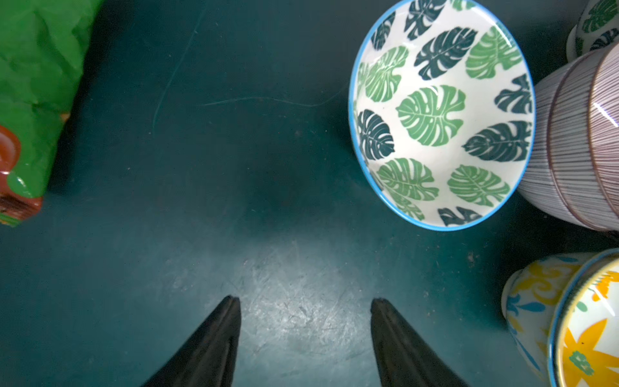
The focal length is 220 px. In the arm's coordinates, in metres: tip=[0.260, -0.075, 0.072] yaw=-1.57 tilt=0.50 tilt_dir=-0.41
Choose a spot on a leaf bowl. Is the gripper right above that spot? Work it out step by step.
Leaf bowl: at (441, 94)
Going straight down, the gripper lands at: (287, 260)
Gap right in the picture ≈ 0.111 m
Gap up in the picture ≈ 0.113 m
Picture right, in the arm's axes = (cos(yaw), sin(yaw)) = (cos(-1.57), sin(-1.57)) = (0.001, -1.000)
Picture up, in the arm's axes = (-sin(yaw), cos(yaw)) = (1.000, 0.001)
Move = gap right × picture right + gap up × picture up = 0.111 × (0.001, -1.000) + 0.113 × (1.000, 0.001) = (0.113, -0.111) m
Target = tip + move = (0.260, -0.075) + (0.113, -0.111) = (0.373, -0.186) m
Length of the move = √(0.113² + (-0.111)²) = 0.158 m
Lined up (within 0.02 m)? 0.158 ≥ 0.02, so no
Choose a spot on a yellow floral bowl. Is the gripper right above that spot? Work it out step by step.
Yellow floral bowl: at (559, 300)
Going straight down, the gripper lands at: (287, 260)
Gap right in the picture ≈ 0.173 m
Gap up in the picture ≈ -0.020 m
Picture right, in the arm's axes = (cos(yaw), sin(yaw)) = (cos(-1.57), sin(-1.57)) = (0.001, -1.000)
Picture up, in the arm's axes = (-sin(yaw), cos(yaw)) = (1.000, 0.001)
Move = gap right × picture right + gap up × picture up = 0.173 × (0.001, -1.000) + (-0.020) × (1.000, 0.001) = (-0.020, -0.173) m
Target = tip + move = (0.260, -0.075) + (-0.020, -0.173) = (0.240, -0.248) m
Length of the move = √((-0.020)² + (-0.173)²) = 0.174 m
Lined up (within 0.02 m)? 0.174 ≥ 0.02, so no
